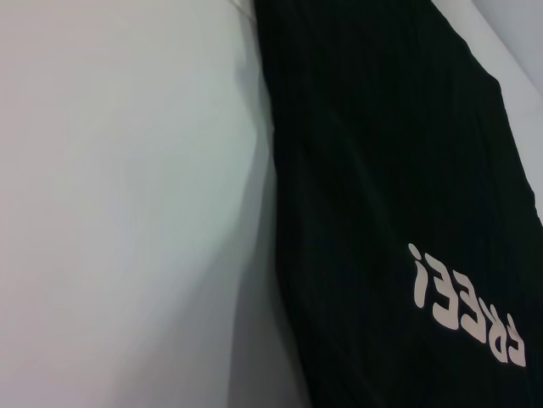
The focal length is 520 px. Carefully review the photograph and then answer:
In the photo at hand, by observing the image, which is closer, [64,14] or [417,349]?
[64,14]

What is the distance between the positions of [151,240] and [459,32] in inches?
27.67

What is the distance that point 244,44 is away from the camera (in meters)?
0.313

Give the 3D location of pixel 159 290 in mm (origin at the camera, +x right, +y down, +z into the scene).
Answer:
(-40, 31, 196)

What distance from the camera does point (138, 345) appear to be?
0.590 ft

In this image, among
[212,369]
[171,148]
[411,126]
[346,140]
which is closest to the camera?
[212,369]

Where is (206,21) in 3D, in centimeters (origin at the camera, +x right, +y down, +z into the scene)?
(-3.3, -10.5, 29.3)

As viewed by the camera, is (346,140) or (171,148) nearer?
(171,148)

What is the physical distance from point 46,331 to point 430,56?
1.715 feet

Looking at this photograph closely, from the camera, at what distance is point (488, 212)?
20.17 inches

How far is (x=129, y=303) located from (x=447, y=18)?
0.708 meters

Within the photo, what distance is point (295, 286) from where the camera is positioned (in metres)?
0.240

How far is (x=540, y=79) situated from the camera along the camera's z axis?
3.491ft

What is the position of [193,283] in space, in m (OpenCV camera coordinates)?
(-0.029, 0.031, 0.208)

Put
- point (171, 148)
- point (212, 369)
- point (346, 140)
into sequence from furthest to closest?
point (346, 140)
point (171, 148)
point (212, 369)

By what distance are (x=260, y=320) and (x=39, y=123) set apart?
12.0 cm

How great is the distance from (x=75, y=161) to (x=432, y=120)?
38.8 cm

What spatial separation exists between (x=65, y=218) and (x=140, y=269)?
0.107ft

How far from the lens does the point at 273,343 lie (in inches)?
8.98

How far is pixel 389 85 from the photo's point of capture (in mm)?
448

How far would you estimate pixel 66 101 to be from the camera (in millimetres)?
200

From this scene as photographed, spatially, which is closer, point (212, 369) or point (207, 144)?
point (212, 369)

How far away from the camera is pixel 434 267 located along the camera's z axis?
378 millimetres
